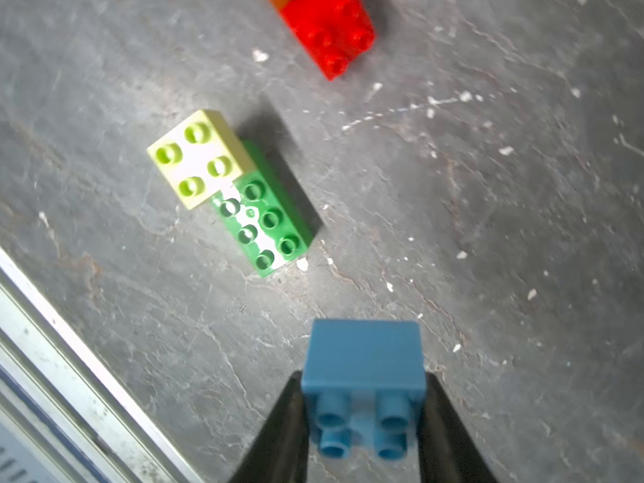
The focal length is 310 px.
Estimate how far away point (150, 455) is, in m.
0.226
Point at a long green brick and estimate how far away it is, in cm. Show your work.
Location: (268, 229)
Opposite edges: (226, 227), (284, 191)
Apparent size = √((284 − 226)² + (227 − 191)²) = 68 px
Physical size ≈ 3.5 cm
Distance = focal length × physical size ÷ apparent size = 310 × 3.5 ÷ 68 = 16.0 cm
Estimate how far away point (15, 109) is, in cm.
17.7
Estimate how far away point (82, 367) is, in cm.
21.2
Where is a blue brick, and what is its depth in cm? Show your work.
Location: (364, 371)
Opposite edges: (302, 388), (425, 391)
Apparent size = √((425 − 302)² + (391 − 388)²) = 123 px
Physical size ≈ 3.1 cm
Distance = focal length × physical size ÷ apparent size = 310 × 3.1 ÷ 123 = 7.8 cm
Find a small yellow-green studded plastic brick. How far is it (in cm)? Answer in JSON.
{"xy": [200, 155], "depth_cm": 14.3}
